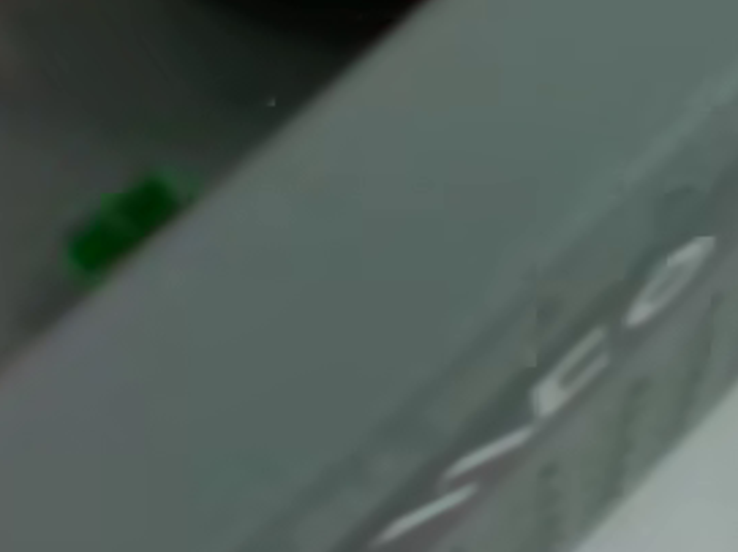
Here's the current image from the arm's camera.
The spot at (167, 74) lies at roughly 23cm from the camera.
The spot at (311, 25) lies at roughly 23cm from the camera.
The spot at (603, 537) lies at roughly 21cm from the camera.
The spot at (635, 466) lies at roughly 17cm from the camera.
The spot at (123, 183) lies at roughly 23cm from the camera.
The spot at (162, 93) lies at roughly 23cm from the camera.
